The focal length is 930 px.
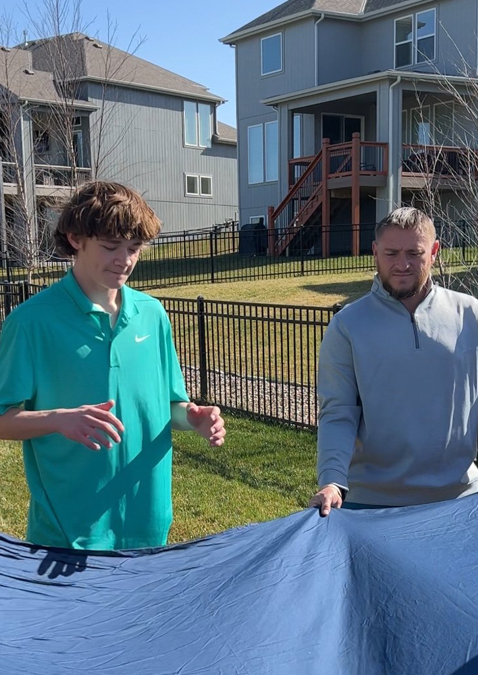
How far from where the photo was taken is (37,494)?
9.59 feet

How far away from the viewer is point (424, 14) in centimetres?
2775

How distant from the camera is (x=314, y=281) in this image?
2046 centimetres

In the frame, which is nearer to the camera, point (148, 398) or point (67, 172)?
point (148, 398)

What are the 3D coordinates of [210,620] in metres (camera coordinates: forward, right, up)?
(2.82, -0.09, -0.87)

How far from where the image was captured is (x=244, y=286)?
20474mm

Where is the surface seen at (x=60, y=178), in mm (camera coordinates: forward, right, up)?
(30200, -5653, 5019)

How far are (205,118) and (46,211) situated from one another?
13.0 meters

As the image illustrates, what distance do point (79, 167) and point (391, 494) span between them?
28.3 meters

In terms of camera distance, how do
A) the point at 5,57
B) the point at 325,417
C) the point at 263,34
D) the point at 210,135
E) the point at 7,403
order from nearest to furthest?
the point at 7,403
the point at 325,417
the point at 5,57
the point at 263,34
the point at 210,135

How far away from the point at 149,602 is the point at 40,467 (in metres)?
0.54

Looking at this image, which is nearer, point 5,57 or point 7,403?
point 7,403

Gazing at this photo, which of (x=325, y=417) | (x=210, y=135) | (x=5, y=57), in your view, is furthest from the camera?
(x=210, y=135)

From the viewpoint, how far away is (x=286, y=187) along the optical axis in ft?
95.4

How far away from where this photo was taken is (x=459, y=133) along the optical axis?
84.3 feet

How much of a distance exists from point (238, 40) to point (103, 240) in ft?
100

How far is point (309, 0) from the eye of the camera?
29640mm

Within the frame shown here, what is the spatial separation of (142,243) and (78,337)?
35 centimetres

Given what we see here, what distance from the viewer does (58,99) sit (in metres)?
23.8

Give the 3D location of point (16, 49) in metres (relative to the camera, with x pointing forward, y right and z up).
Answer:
(33.57, -7.77, 9.97)

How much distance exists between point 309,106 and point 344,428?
86.0 ft

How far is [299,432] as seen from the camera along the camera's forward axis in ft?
29.7

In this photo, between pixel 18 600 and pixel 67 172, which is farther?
pixel 67 172
